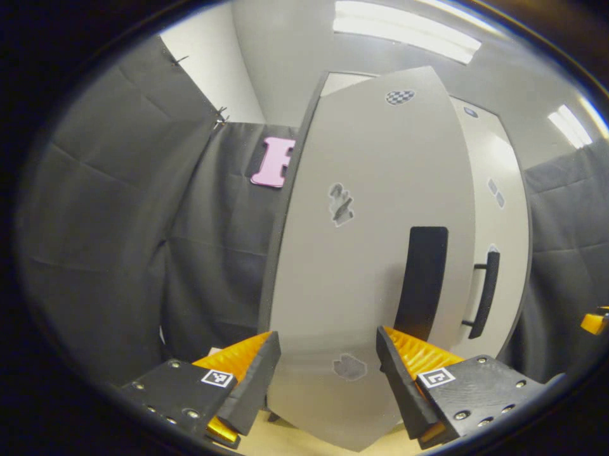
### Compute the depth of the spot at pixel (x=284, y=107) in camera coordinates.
The camera is 227.6 centimetres from the spot at pixel (x=284, y=107).

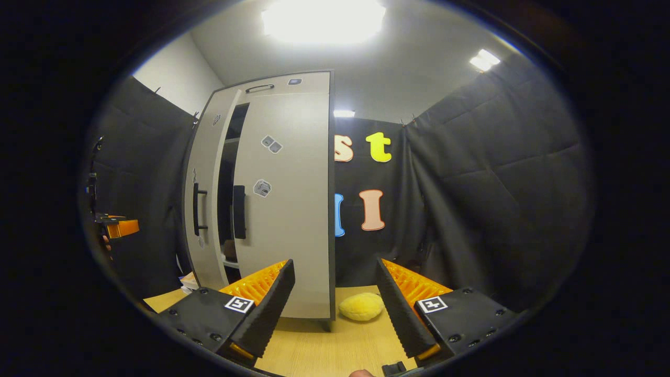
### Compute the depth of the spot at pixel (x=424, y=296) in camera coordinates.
The camera is 7.3 centimetres from the spot at pixel (x=424, y=296).

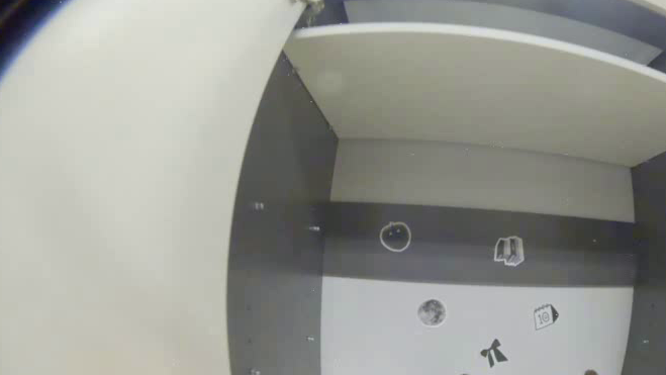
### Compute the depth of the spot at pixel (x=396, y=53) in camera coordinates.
The camera is 28.9 centimetres from the spot at pixel (x=396, y=53).

